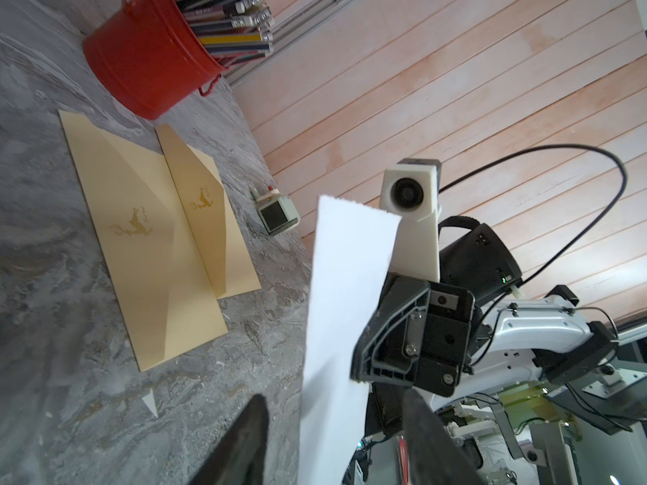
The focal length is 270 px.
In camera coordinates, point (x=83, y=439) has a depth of 16.7cm.
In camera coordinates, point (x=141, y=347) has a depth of 22.1cm.
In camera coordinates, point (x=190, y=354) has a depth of 26.0cm.
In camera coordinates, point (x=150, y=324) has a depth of 23.5cm.
